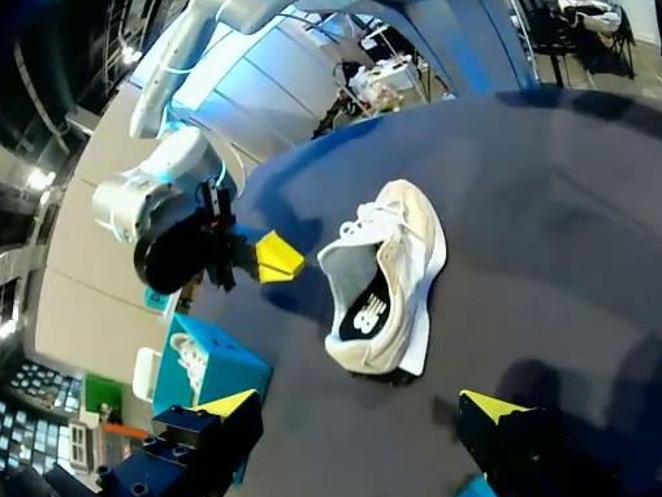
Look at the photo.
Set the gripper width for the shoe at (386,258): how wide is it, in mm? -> 134mm
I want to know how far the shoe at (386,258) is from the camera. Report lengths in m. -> 0.278m
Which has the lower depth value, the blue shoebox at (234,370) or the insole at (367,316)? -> the insole
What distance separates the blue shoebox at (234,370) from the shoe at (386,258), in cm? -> 34.8cm
